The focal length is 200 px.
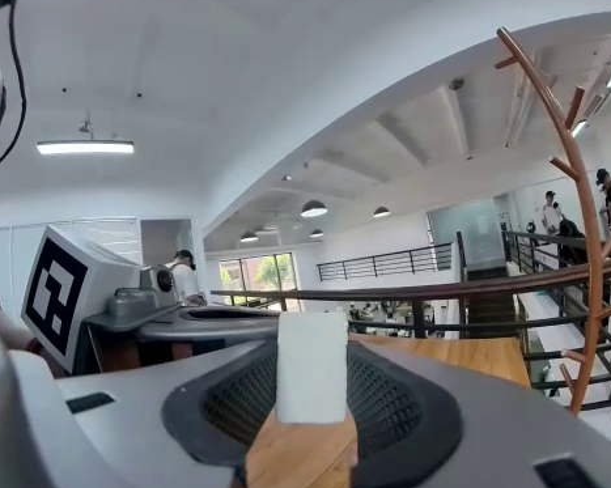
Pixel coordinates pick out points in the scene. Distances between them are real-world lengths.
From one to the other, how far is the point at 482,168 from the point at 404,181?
232.7 centimetres

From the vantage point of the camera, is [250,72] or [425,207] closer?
[250,72]

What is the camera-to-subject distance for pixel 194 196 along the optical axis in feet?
10.848

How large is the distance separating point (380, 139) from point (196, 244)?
418.4 cm

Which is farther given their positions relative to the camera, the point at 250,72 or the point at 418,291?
the point at 250,72

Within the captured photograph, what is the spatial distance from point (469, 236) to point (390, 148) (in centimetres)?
363.9

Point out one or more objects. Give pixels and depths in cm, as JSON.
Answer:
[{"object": "block", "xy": [314, 369], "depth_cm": 9.9}]

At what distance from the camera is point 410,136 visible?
388.3cm

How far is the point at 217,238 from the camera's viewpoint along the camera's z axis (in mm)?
5733

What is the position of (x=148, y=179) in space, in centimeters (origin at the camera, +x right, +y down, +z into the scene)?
(-271.1, -110.6, 283.3)

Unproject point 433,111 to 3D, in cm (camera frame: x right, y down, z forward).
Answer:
(247.4, -260.5, 300.2)

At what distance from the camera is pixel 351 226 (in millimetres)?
6920

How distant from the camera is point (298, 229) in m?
7.127

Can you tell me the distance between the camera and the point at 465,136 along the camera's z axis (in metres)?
3.464

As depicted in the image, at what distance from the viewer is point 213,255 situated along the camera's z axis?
18.943ft

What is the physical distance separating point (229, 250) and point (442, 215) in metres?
6.746

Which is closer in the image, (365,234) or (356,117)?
(356,117)

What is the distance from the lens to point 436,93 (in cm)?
251.6
